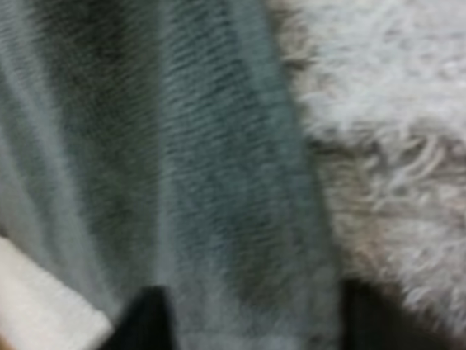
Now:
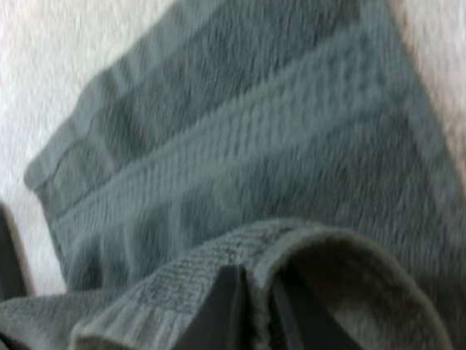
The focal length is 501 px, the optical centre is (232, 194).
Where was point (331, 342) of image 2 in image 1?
on the gripper
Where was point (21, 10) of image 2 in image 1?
out of view
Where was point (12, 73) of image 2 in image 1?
out of view
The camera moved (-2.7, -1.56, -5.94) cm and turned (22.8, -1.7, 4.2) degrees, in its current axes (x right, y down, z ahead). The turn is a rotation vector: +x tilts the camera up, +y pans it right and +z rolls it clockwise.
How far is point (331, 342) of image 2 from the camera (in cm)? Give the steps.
Match in image 1: it moves with the camera, so can't triangulate
Depth ~ 7.8 cm
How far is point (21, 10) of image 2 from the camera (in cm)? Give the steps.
Match in image 1: out of view, so can't triangulate
Depth ~ 30.7 cm
